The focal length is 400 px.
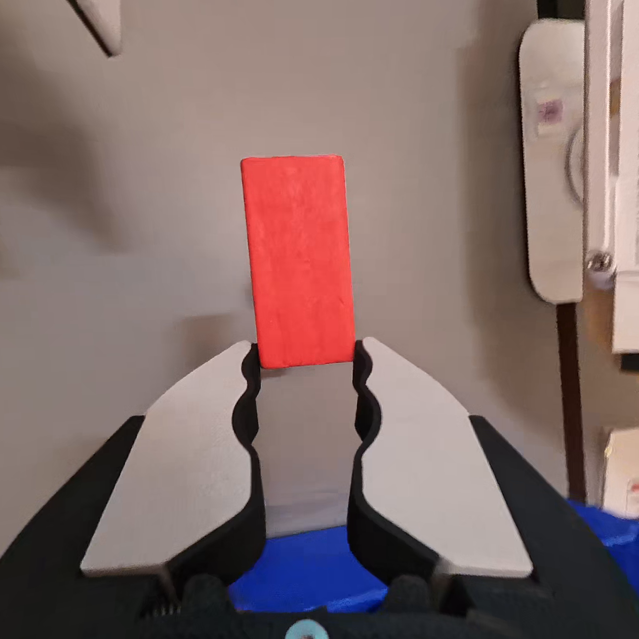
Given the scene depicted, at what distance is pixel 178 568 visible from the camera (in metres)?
0.058

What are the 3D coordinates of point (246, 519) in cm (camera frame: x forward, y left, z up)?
(6.6, 1.3, -3.6)

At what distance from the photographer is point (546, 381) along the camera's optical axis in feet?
1.181

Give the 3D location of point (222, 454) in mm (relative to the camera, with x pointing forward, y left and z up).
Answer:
(79, 20, -29)

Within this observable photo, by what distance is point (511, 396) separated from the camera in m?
0.349

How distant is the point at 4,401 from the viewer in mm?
241

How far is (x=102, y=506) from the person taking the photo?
0.219ft

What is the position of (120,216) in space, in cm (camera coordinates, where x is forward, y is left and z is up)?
(26.9, 13.2, 6.5)

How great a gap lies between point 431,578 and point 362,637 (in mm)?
18

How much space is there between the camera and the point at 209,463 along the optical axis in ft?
0.251

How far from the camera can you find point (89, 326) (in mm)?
259

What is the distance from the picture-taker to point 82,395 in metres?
0.254

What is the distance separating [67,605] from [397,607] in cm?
4.7

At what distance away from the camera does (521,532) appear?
65 millimetres
